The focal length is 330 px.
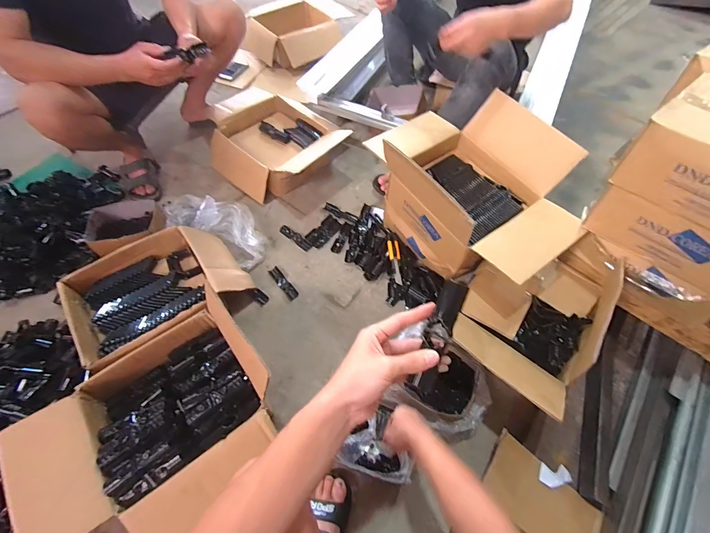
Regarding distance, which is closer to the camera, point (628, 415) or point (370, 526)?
point (370, 526)

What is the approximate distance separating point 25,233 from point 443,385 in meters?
1.246

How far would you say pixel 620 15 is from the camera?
190.0 cm

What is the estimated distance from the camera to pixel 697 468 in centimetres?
71.1

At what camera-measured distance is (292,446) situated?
34.1 centimetres

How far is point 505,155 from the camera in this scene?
935mm

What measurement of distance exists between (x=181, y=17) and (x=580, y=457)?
5.324ft

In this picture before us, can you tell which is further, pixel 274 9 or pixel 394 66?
pixel 274 9

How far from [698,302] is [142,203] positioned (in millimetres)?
1522

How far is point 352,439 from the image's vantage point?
771 mm

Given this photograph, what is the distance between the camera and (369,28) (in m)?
1.474

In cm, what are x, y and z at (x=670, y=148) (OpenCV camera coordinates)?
(55.0, -20.7, 58.2)

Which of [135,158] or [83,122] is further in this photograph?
[135,158]

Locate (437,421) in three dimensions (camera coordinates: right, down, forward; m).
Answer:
(0.186, 0.350, 0.755)

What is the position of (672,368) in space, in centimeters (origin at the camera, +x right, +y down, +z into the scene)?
(80.2, 25.7, 84.2)

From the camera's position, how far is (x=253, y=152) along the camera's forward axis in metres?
1.274

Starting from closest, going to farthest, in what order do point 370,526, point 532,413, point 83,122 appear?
point 370,526
point 532,413
point 83,122

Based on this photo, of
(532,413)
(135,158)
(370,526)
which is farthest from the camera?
(135,158)

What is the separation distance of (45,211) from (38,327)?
39.8 cm

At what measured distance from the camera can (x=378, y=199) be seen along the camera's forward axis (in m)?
1.199

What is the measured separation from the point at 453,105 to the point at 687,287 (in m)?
0.754

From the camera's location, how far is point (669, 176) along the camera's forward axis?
60.3cm

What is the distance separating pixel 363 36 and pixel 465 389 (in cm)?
145.6
